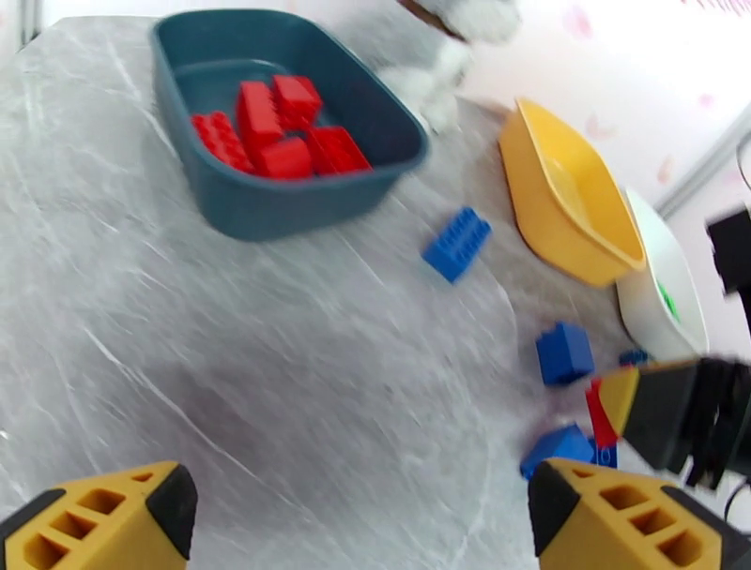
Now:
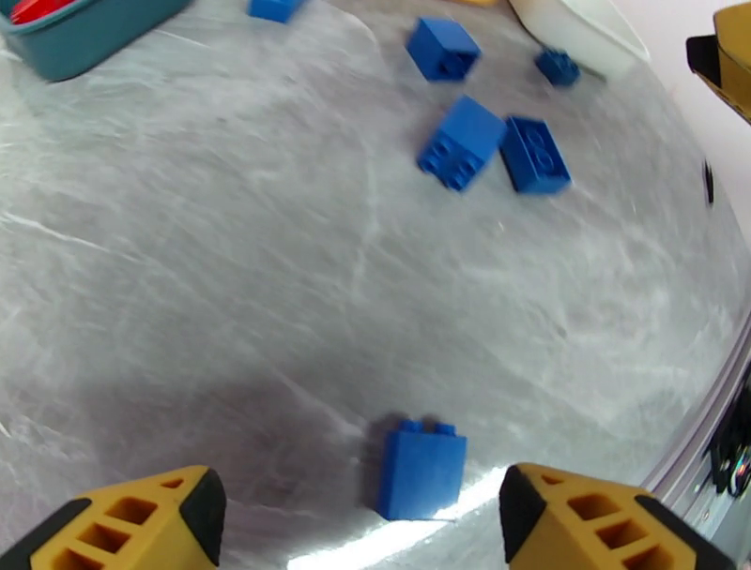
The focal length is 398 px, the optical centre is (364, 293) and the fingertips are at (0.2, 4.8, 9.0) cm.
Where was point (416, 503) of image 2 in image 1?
out of view
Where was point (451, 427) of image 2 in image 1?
out of view
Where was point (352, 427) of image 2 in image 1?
out of view
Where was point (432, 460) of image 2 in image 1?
out of view
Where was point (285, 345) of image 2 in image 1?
out of view
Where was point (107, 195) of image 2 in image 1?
[269, 426]
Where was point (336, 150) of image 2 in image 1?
[469, 448]
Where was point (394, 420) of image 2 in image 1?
out of view
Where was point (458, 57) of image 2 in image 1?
[576, 371]
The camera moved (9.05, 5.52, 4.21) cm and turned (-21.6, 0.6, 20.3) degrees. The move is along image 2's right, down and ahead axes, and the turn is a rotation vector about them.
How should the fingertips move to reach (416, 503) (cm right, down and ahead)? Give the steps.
Same point in image 1: out of view, so can't triangulate
Estimated depth ≈ 14.1 cm
Right of the camera ≈ 2.1 cm
Down from the camera ≈ 8.4 cm
From the fingertips = (right, down, depth) − fingertips = (2.1, 8.4, 14.1) − (0.2, 4.8, 9.0) = (1.9, 3.6, 5.1) cm
Between the fingers? no
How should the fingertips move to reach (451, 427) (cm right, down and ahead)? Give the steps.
Same point in image 1: out of view, so can't triangulate
Estimated depth ≈ 15.8 cm
Right of the camera ≈ 3.7 cm
Down from the camera ≈ 5.7 cm
From the fingertips = (right, down, depth) − fingertips = (3.7, 5.7, 15.8) − (0.2, 4.8, 9.0) = (3.5, 0.9, 6.8) cm
Between the fingers? no
